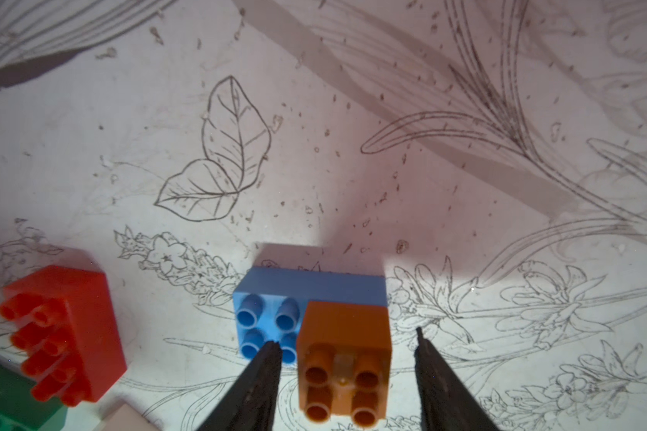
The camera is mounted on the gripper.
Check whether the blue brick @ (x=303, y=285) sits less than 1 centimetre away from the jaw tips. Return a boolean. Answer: false
